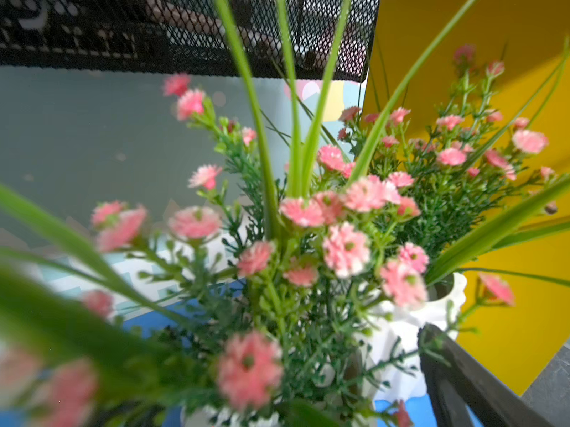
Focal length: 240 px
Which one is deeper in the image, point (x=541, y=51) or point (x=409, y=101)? point (x=409, y=101)
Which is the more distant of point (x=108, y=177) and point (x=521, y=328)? point (x=108, y=177)
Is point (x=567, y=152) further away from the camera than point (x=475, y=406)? yes
